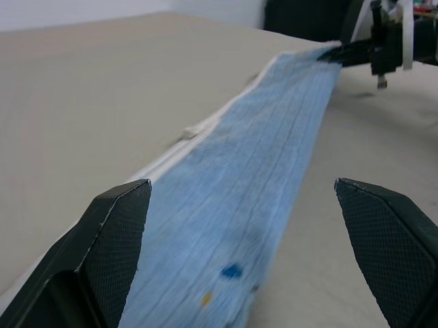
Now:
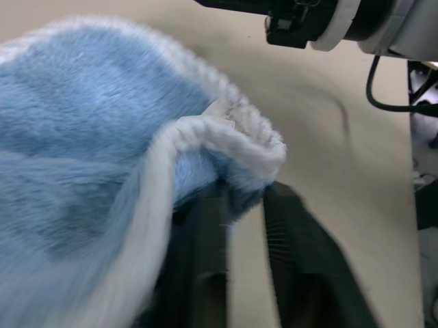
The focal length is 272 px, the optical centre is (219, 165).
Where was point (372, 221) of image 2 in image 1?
out of view
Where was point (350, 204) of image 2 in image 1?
[432, 173]
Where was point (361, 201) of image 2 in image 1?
out of view
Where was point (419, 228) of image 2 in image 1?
out of view
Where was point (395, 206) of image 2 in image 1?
out of view
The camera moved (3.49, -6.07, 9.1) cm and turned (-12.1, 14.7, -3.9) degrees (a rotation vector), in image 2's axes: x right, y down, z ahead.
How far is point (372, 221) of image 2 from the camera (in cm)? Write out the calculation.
Same point in image 1: out of view, so can't triangulate
Depth ≈ 17.0 cm
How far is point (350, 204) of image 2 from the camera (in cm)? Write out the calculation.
Same point in image 1: (432, 173)
Lens distortion: too large to triangulate
Depth ≈ 17.3 cm
